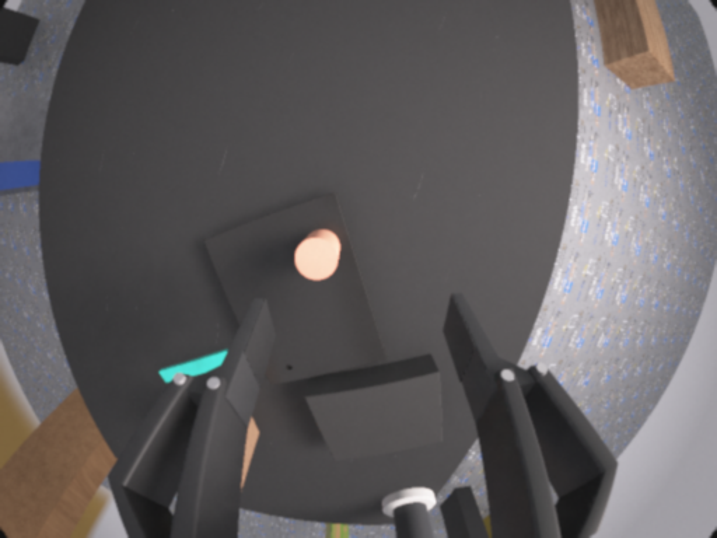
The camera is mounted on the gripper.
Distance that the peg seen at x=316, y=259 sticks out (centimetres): 3.8
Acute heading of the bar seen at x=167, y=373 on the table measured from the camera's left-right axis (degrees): 21
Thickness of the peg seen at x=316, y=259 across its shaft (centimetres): 2.8
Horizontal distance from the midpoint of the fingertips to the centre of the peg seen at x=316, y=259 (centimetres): 2.9
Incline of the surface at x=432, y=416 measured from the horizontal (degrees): 0
